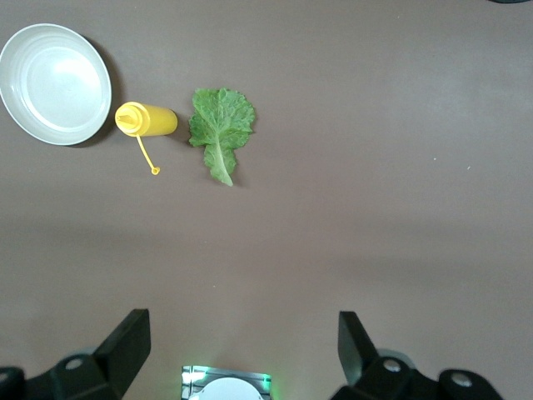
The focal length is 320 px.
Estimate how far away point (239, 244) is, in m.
0.64
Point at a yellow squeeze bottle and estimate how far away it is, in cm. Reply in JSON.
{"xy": [137, 120], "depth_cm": 44.0}
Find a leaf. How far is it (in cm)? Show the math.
Position in the image: (222, 117)
Endpoints: (210, 169), (228, 89)
Size in pixels = sqrt((228 - 210)^2 + (169 - 89)^2) = 82 px
Actual size ≈ 14.3 cm
Distance = focal length * actual size / size in pixels = 320 * 14.3 / 82 = 55.8 cm
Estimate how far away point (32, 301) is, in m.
0.68
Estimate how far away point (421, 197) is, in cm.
60.1
